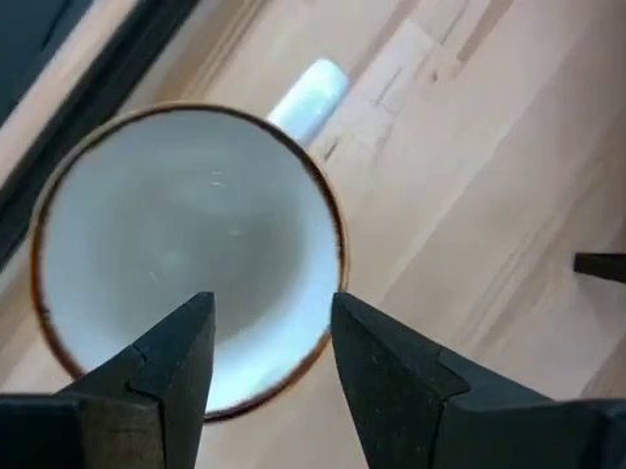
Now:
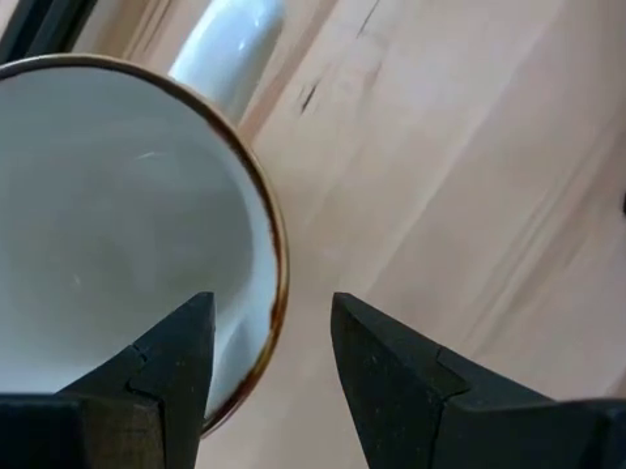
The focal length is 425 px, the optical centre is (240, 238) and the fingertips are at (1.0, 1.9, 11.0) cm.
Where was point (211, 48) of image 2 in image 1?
[300, 109]
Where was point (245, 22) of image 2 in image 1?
[326, 94]
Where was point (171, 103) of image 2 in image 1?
[276, 148]
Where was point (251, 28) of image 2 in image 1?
[330, 99]
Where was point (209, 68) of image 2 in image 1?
[296, 125]
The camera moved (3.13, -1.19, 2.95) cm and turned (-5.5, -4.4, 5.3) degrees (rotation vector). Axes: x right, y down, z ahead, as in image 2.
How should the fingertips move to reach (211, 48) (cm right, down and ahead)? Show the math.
In image 1: (300, 109)
Lens distortion: small
Corrected for the turn = (300, 109) rotated by (5.5, 4.4, -5.3) degrees = (322, 54)
Parallax in x = 322 - 211 = 111 px
Pixels from centre = 322 - 240 = 82 px
Depth = (focal length * move right - pixels from centre * move ahead) / parallax = (425 * 3.13 - 82 * 2.95) / 111 = (1330.25 - 241.9) / 111 = 1088.35 / 111 = 9.8 cm
Right of the camera = (x - centre x) * depth / focal length = (211 - 240) * 9.8 / 425 = -0.7 cm
Down from the camera = (y - centre y) * depth / focal length = (48 - 238) * 9.8 / 425 = -4.4 cm
From the fingertips = (right, down, depth) - fingertips = (-0.7, -4.4, 9.8) - (1.0, 1.9, 11.0) = (-1.7, -6.3, -1.2) cm
Is that point where the fingertips would close? no
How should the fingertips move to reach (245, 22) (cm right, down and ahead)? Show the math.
In image 1: (326, 94)
Lens distortion: small
Corrected for the turn = (326, 94) rotated by (5.5, 4.4, -5.3) degrees = (348, 34)
Parallax in x = 348 - 245 = 103 px
Pixels from centre = 348 - 240 = 108 px
Depth = (focal length * move right - pixels from centre * move ahead) / parallax = (425 * 3.13 - 108 * 2.95) / 103 = (1330.25 - 318.6) / 103 = 1011.65 / 103 = 9.8 cm
Right of the camera = (x - centre x) * depth / focal length = (245 - 240) * 9.8 / 425 = 0.1 cm
Down from the camera = (y - centre y) * depth / focal length = (22 - 238) * 9.8 / 425 = -5.0 cm
From the fingertips = (right, down, depth) - fingertips = (0.1, -5.0, 9.8) - (1.0, 1.9, 11.0) = (-0.9, -6.9, -1.2) cm
Is that point where the fingertips would close? no
